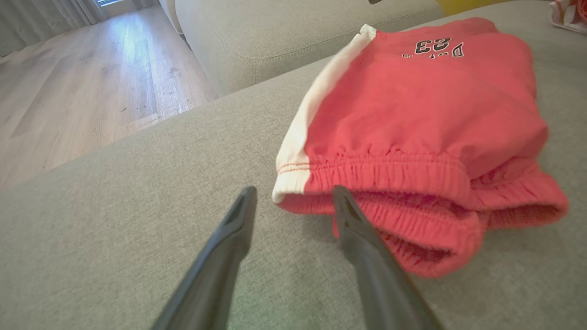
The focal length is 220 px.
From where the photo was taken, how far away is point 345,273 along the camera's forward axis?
0.113 meters

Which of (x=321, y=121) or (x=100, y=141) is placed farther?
(x=100, y=141)

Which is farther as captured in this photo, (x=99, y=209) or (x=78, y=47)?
(x=78, y=47)

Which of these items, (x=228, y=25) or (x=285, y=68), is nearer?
(x=285, y=68)

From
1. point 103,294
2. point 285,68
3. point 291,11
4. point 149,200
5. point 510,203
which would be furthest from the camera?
point 291,11

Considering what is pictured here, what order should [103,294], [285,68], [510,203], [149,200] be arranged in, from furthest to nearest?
[285,68] → [149,200] → [103,294] → [510,203]

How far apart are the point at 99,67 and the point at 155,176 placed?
184.7cm

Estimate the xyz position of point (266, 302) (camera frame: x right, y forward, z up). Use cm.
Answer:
(-1.3, 11.0, -6.3)

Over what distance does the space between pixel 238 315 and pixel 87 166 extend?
0.222m

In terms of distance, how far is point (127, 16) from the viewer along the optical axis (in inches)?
91.36

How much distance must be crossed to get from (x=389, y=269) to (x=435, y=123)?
0.256 feet

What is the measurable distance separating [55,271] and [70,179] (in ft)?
0.345

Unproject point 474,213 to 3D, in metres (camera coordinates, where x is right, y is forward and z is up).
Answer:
(0.077, 0.093, -0.017)

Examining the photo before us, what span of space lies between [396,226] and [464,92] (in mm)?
89

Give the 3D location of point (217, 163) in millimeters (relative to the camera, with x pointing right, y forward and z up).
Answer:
(-60, 177, 9)

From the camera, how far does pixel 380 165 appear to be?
0.102 m

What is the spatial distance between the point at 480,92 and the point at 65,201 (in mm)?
308

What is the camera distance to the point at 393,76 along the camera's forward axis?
0.178 m

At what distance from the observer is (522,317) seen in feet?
0.305

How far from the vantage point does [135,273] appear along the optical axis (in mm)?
128

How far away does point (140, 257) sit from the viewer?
0.134m

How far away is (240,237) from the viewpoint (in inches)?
3.03

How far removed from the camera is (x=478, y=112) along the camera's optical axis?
10.9 centimetres
